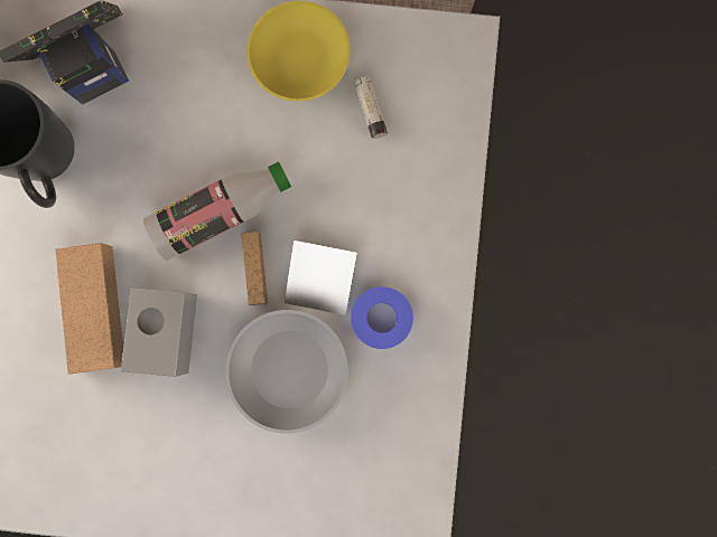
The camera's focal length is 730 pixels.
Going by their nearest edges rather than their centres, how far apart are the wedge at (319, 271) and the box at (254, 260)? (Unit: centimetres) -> 1.8
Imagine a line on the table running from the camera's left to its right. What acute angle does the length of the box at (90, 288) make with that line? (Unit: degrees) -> 82
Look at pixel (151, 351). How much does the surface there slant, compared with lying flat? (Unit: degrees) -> 0
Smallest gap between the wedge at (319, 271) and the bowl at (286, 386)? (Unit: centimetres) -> 2.0
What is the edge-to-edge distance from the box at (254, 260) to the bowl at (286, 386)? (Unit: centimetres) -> 1.3
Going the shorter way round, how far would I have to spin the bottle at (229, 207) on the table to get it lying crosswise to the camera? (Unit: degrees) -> 27
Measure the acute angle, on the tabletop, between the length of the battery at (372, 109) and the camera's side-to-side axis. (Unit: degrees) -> 73
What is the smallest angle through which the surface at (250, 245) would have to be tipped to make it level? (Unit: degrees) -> 0
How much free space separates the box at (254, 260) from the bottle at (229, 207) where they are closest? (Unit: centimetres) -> 0.9
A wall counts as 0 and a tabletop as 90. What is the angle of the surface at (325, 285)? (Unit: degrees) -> 67
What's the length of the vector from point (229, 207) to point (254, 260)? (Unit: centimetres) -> 6.2
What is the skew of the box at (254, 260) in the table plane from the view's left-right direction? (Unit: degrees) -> 84
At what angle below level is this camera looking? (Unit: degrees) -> 86
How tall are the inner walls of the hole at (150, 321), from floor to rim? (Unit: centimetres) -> 1.1
